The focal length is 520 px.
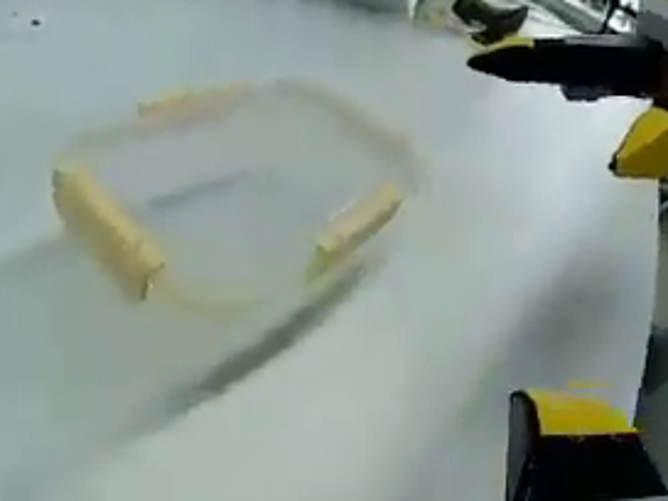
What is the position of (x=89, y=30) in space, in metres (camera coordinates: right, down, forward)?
(-0.231, -0.207, 0.426)

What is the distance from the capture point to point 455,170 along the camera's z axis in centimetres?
44.7

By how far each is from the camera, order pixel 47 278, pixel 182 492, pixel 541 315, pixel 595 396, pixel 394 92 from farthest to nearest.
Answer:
1. pixel 394 92
2. pixel 541 315
3. pixel 595 396
4. pixel 47 278
5. pixel 182 492

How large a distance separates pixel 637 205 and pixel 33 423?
2.047ft

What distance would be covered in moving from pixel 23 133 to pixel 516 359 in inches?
13.44

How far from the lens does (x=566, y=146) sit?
1.976 ft

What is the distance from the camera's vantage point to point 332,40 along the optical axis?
0.60 meters

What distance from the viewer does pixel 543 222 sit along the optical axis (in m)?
0.43

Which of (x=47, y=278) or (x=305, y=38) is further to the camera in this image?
(x=305, y=38)

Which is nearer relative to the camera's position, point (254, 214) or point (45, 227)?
point (45, 227)

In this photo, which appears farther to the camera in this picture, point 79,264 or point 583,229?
point 583,229

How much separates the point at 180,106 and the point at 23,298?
0.12 metres

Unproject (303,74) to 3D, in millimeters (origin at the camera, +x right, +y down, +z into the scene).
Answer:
(-28, -172, 493)

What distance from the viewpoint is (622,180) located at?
592 millimetres

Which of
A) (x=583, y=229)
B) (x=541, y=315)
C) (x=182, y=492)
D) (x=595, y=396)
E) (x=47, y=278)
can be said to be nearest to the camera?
(x=182, y=492)

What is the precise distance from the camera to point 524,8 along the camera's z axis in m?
0.95

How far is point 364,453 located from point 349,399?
2.9 cm

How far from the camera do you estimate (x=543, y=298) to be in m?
0.35

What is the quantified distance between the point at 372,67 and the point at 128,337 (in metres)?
0.45

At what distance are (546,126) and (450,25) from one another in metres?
0.37

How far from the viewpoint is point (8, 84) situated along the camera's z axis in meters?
0.32

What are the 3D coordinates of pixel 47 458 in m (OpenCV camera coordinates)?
(-0.101, 0.083, 0.164)

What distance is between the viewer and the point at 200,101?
257 mm
